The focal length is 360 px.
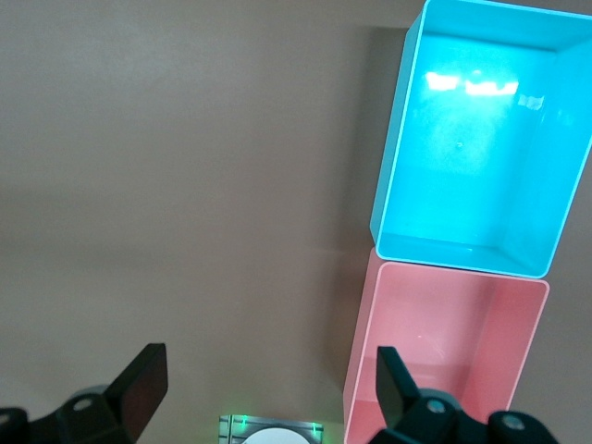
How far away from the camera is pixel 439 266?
1.606ft

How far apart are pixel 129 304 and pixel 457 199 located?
1.881 ft

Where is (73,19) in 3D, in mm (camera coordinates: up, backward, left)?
(286, -499, 316)

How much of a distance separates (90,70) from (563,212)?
2.238 feet

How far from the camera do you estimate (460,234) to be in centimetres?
57.6

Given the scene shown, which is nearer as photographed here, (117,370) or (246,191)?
(246,191)

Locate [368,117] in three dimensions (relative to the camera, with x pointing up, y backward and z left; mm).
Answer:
(157, -531, -104)

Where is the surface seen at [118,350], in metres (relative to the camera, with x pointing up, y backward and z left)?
(-0.227, -0.637, 0.322)

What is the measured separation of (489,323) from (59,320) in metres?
0.746

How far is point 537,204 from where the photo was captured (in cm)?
50.7

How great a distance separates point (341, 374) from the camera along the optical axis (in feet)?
2.124

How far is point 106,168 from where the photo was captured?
1.812 ft

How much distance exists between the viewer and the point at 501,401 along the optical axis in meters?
0.552

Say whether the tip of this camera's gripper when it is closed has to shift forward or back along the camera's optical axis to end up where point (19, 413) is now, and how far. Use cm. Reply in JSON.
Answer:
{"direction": "back", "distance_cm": 6.0}

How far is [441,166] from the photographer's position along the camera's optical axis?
1.806 feet

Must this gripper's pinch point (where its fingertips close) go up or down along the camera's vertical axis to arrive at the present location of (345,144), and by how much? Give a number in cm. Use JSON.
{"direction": "up", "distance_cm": 17.9}

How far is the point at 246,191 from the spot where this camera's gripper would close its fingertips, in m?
0.417

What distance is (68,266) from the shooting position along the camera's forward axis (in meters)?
0.595

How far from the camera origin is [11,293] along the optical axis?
0.609 metres

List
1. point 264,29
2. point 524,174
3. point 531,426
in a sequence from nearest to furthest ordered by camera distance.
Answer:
1. point 531,426
2. point 264,29
3. point 524,174

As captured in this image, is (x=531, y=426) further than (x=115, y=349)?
No

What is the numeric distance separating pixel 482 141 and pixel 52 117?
25.60 inches

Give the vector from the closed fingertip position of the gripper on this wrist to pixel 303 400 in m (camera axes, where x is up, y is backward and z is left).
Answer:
(-0.269, -0.499, -0.021)

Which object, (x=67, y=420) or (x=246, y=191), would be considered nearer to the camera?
(x=67, y=420)

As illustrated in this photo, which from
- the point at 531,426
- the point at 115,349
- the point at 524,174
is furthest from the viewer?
the point at 115,349

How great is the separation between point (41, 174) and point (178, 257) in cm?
24.6

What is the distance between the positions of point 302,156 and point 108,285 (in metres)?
0.393
